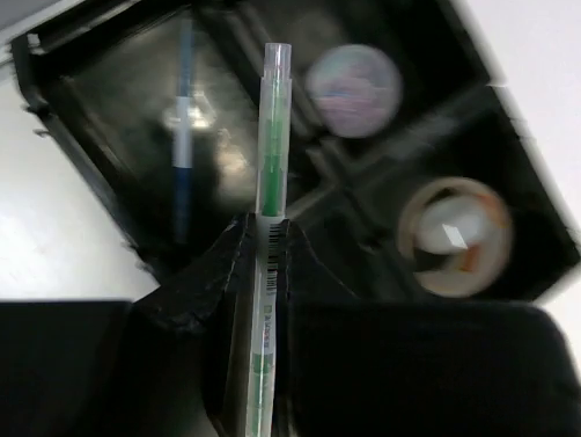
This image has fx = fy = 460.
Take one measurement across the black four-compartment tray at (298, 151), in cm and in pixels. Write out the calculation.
Actual size ≈ 23.4 cm
Edges: (129, 240), (479, 57)
Apparent size = sqrt((479 - 129)^2 + (240 - 57)^2) = 395 px
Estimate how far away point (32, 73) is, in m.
0.241
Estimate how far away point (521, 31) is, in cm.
37.9
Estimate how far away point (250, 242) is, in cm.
11.7
